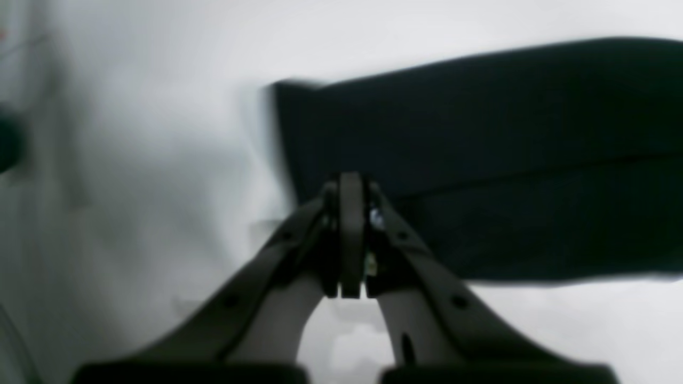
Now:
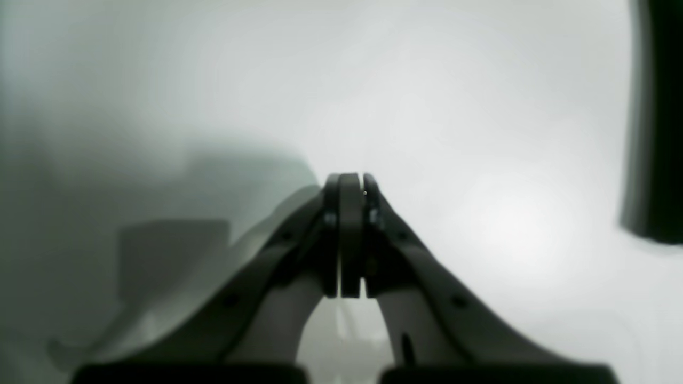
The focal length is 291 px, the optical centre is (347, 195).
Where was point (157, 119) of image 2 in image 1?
[210, 249]
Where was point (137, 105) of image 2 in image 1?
[199, 242]
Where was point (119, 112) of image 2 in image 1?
[191, 247]
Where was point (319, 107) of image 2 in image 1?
hidden
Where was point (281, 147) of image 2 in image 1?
hidden
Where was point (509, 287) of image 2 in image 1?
hidden
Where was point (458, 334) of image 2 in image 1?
on the gripper
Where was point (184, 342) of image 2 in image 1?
on the gripper
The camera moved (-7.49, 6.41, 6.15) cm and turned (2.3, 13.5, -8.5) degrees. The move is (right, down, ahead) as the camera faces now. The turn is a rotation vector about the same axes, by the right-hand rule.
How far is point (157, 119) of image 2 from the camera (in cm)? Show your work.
Same point in image 1: (210, 249)
Lens distortion: small
Corrected for the turn = (210, 249) rotated by (-2.3, -13.5, 8.5) degrees = (103, 241)
Disparity in y = 241 - 119 = 122 px
Pixels from centre = 241 - 195 = 46 px
Depth = (focal length * move down - pixels from centre * move ahead) / disparity = (291 * 6.41 - 46 * 6.15) / 122 = (1865.31 - 282.9) / 122 = 1582.41 / 122 = 13.0 cm
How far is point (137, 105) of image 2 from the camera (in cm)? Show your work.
Same point in image 1: (199, 242)
Lens distortion: small
Corrected for the turn = (199, 242) rotated by (-2.3, -13.5, 8.5) degrees = (90, 231)
Disparity in y = 231 - 105 = 126 px
Pixels from centre = 231 - 195 = 36 px
Depth = (focal length * move down - pixels from centre * move ahead) / disparity = (291 * 6.41 - 36 * 6.15) / 126 = (1865.31 - 221.4) / 126 = 1643.91 / 126 = 13.0 cm
